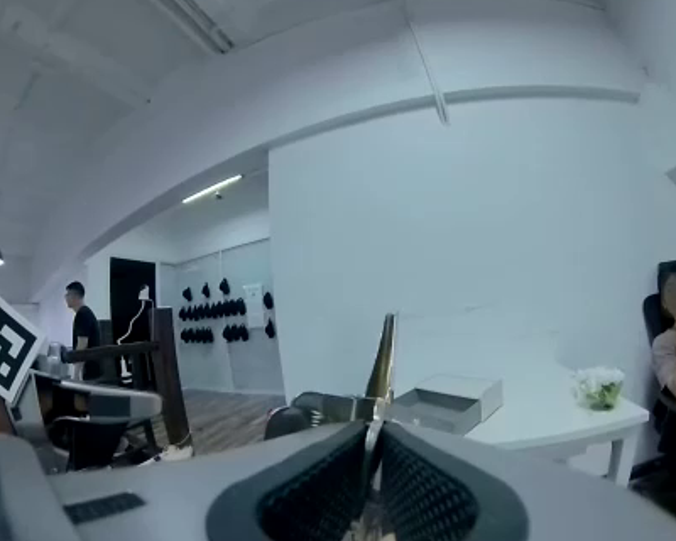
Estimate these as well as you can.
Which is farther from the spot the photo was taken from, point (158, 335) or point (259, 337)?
point (259, 337)

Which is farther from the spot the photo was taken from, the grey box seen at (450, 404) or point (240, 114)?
point (240, 114)

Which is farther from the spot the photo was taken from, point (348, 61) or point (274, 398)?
point (274, 398)

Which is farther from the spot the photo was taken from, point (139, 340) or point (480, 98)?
point (139, 340)

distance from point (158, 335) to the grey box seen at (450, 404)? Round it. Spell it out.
seven feet

